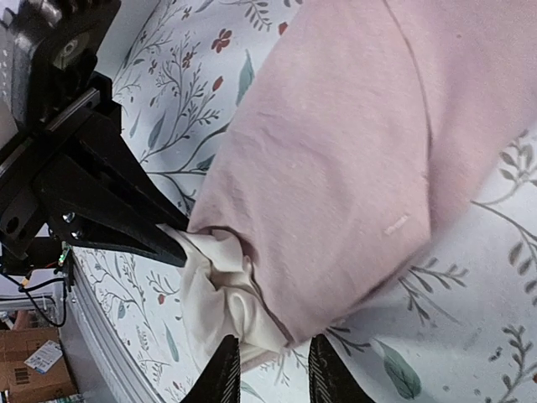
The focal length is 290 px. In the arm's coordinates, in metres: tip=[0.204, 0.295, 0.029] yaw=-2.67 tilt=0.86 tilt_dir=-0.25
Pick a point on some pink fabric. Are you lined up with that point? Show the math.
Pink fabric: at (327, 180)
Spot straight below the gripper: (295, 335)
Gap right in the picture ≈ 0.016 m
Gap up in the picture ≈ 0.058 m
Picture right, in the arm's axes = (cos(yaw), sin(yaw)) = (cos(-2.67), sin(-2.67)) = (-0.891, -0.454)
Picture up, in the arm's axes = (-sin(yaw), cos(yaw)) = (0.454, -0.891)
Move = gap right × picture right + gap up × picture up = 0.016 × (-0.891, -0.454) + 0.058 × (0.454, -0.891) = (0.012, -0.059) m
Target = tip + move = (0.204, 0.295) + (0.012, -0.059) = (0.216, 0.236) m
Distance to move = √(0.012² + (-0.059)²) = 0.060 m
Lined up (within 0.02 m)? 0.060 ≥ 0.02, so no
